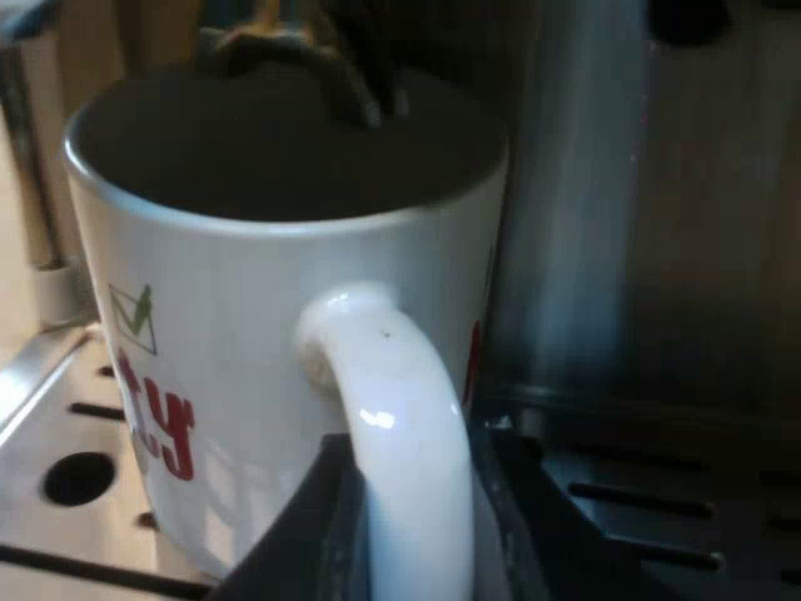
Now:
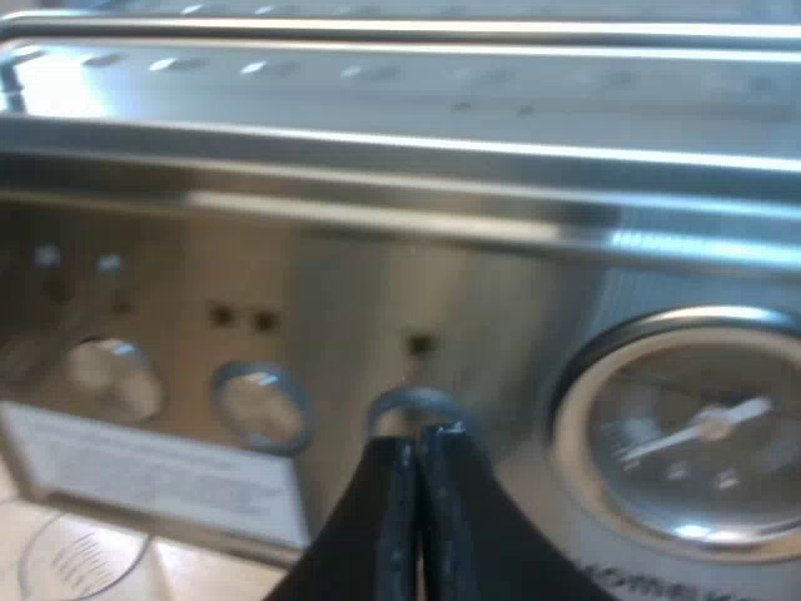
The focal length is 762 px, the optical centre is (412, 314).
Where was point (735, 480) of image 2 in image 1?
out of view
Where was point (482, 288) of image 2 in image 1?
out of view
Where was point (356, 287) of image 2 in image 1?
out of view
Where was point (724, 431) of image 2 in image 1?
out of view
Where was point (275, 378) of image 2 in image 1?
out of view
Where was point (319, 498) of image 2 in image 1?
out of view
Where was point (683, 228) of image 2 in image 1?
out of view
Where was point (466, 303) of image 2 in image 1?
out of view
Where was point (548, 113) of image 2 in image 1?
out of view
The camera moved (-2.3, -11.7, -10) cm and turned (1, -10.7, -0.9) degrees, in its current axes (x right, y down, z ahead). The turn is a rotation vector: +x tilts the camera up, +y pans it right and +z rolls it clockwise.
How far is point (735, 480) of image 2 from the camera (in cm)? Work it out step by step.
Match in image 1: out of view, so can't triangulate
Estimated depth ≈ 11.5 cm
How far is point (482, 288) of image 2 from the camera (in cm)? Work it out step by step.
Match in image 1: out of view, so can't triangulate
Estimated depth ≈ 10.7 cm
